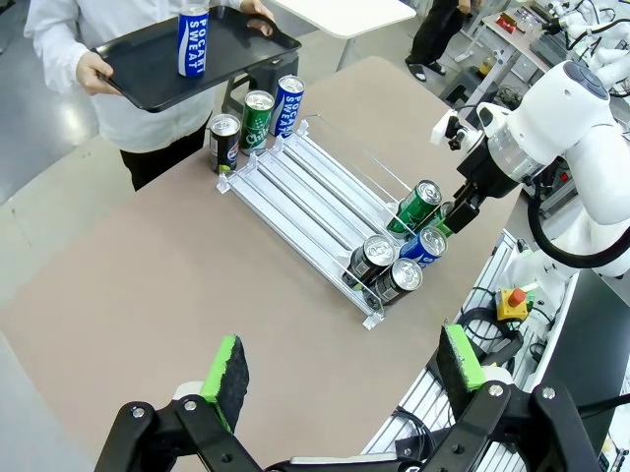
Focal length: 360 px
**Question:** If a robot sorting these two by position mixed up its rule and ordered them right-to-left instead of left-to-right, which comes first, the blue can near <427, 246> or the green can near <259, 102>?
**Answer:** The blue can

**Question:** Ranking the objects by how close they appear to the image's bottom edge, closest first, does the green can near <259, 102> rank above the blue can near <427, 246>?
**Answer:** No

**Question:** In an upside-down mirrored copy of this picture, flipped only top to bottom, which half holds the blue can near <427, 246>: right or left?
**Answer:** Right

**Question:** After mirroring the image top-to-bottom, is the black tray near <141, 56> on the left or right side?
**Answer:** Left

